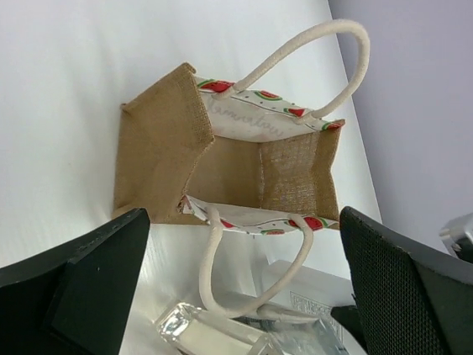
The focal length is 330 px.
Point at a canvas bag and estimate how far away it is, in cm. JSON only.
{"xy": [226, 156], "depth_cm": 46.5}
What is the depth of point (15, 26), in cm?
33.0
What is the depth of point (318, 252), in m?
0.569
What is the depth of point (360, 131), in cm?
73.4
